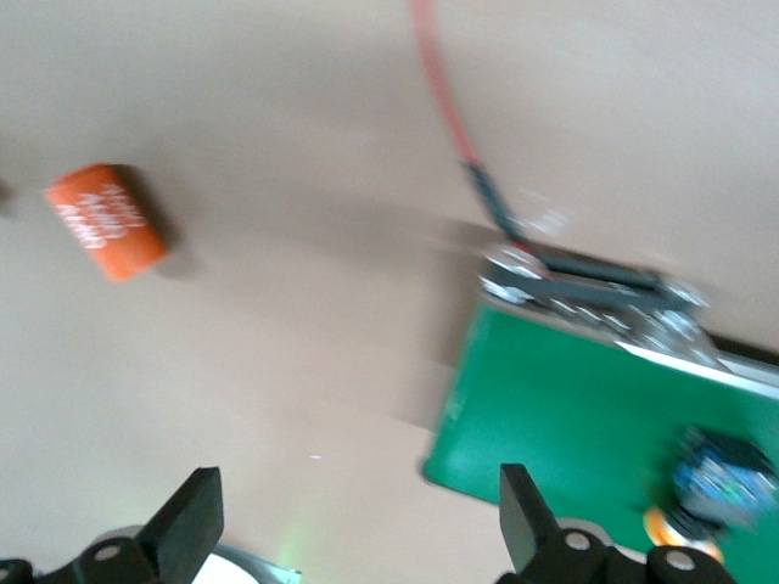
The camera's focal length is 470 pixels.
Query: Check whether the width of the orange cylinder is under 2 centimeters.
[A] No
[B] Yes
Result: A
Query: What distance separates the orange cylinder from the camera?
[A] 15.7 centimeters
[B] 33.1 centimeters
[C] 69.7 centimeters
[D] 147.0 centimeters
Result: B
